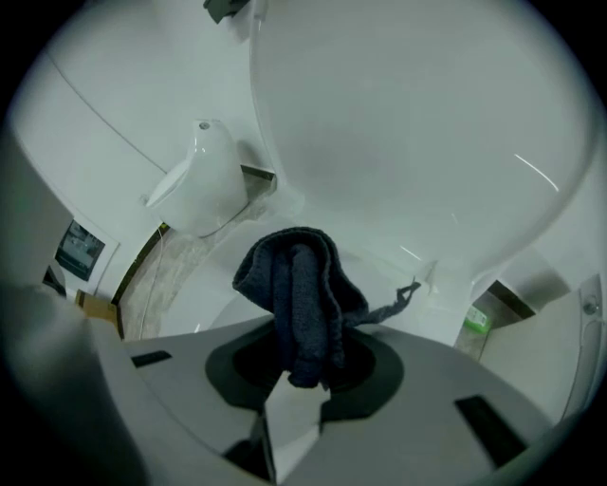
Question: What is the depth value of the spot at pixel x=353, y=176?
Answer: roughly 153 mm

Question: What is the depth value of the spot at pixel x=316, y=112?
Answer: roughly 125 mm

Question: What is the depth value of the spot at pixel x=260, y=118?
Answer: roughly 165 mm

Question: What is the depth value of the spot at pixel x=274, y=122?
Answer: roughly 161 mm

Question: What is the depth value of the spot at pixel x=420, y=319?
Answer: roughly 114 mm

Question: What is the depth value of the spot at pixel x=374, y=279?
Answer: roughly 149 mm

